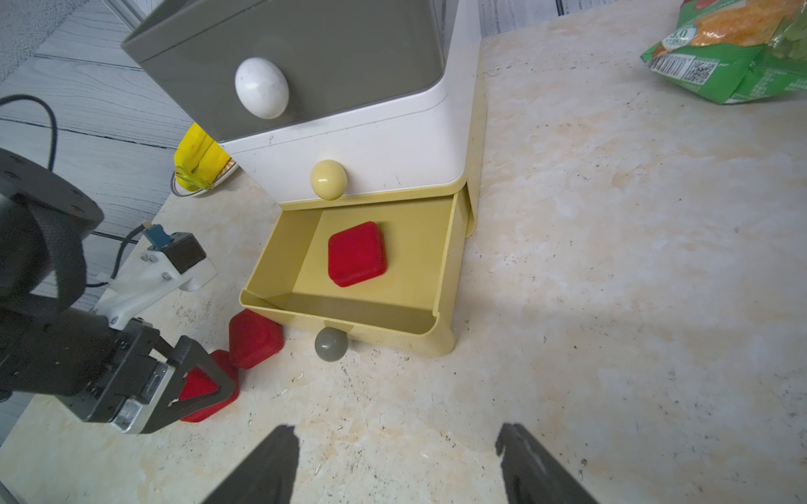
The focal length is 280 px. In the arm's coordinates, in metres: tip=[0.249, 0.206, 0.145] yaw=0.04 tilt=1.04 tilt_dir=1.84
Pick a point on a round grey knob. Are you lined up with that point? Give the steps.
Round grey knob: pixel (330, 343)
Spot straight below the gripper: (468, 438)
Gap right in the picture: about -0.099 m
Gap up in the picture: about 0.063 m
Picture right, in the arm's axes = (cos(yaw), sin(yaw)) = (cos(0.04), sin(0.04)) = (0.999, 0.040)
Picture up, in the arm's axes = (-sin(yaw), cos(yaw)) = (-0.040, 0.999)
Move = gap right * picture right + gap up * picture up = -0.099 * (0.999, 0.040) + 0.063 * (-0.040, 0.999) = (-0.101, 0.059) m
Goal = tip + move = (0.249, 0.206) + (-0.101, 0.059) = (0.148, 0.265) m
Distance to move = sqrt((-0.101)^2 + 0.059^2) = 0.117 m
Lined up (within 0.02 m)? 0.117 >= 0.02, so no
